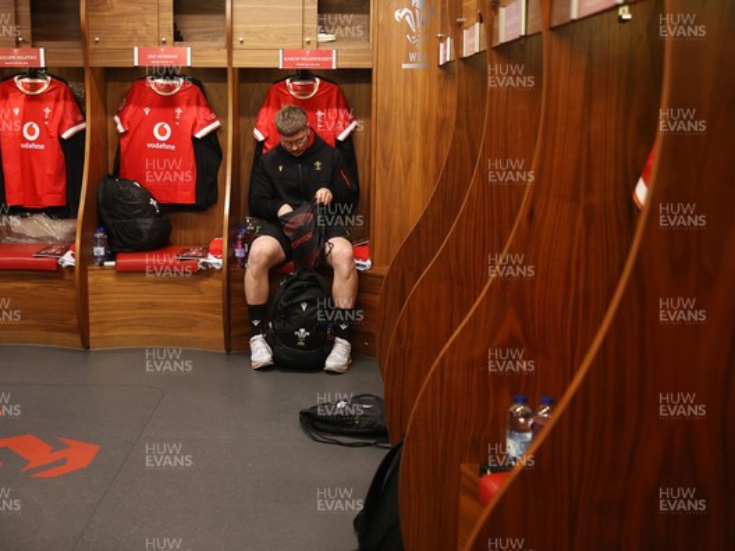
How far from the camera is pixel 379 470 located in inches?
90.8

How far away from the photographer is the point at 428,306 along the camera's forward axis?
2594 mm

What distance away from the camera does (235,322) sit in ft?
14.6

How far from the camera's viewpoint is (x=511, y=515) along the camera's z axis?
134 centimetres

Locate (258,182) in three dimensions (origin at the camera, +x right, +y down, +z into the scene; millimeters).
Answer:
(-588, -498, 4446)

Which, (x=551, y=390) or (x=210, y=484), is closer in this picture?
(x=551, y=390)

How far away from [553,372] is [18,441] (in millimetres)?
2234

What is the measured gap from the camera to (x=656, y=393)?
129 centimetres

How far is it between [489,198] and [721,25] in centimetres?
107

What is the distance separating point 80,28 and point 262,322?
7.04 ft

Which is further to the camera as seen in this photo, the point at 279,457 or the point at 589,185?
the point at 279,457

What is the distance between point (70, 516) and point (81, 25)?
2.89m

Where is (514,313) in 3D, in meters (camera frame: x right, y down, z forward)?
(0.32, 0.08, 1.79)

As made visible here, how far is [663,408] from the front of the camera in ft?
4.23

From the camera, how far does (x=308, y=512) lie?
8.51 ft

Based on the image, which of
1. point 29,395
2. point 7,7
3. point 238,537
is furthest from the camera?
point 7,7

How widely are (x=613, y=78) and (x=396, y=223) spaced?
8.02 feet

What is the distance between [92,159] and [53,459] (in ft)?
6.80

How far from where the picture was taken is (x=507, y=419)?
189 centimetres

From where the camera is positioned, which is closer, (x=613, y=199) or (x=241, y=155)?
(x=613, y=199)

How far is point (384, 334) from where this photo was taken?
3.38 metres

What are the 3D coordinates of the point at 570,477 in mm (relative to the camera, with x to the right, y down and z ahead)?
(320, 320, 1317)

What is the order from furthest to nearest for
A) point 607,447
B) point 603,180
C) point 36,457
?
point 36,457 → point 603,180 → point 607,447
